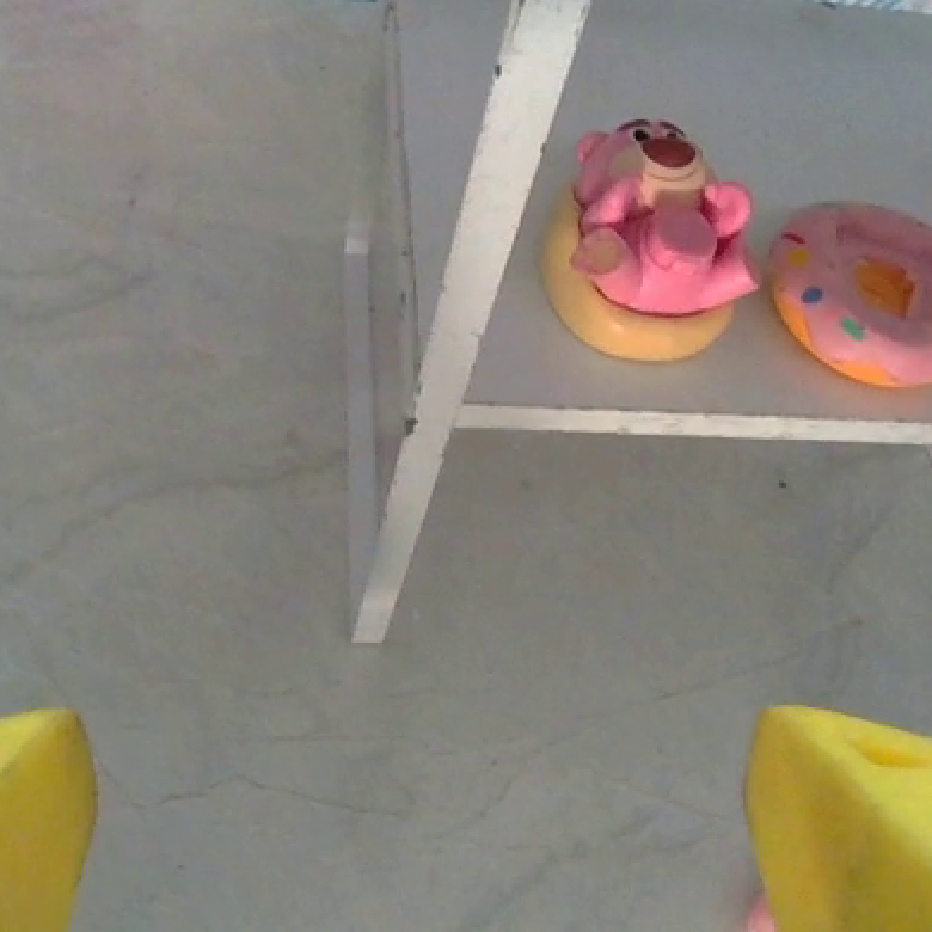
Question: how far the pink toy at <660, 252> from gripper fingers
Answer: 16.1 cm.

